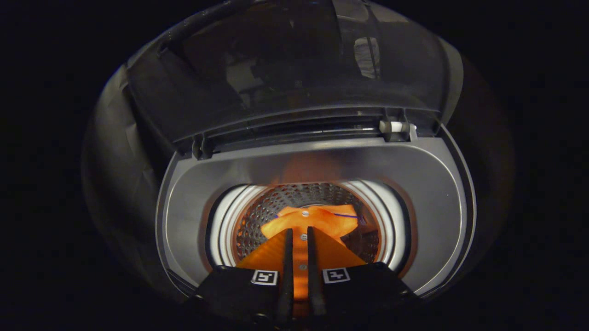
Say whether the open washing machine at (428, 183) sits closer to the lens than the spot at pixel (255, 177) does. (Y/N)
Y
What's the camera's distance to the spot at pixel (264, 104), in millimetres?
The depth is 115 millimetres.
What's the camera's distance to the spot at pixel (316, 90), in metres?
0.101 metres.
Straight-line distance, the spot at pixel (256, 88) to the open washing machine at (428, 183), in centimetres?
About 18.6 centimetres.
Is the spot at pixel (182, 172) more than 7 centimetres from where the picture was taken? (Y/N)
Y
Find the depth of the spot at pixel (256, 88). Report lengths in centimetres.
About 10.2 centimetres.
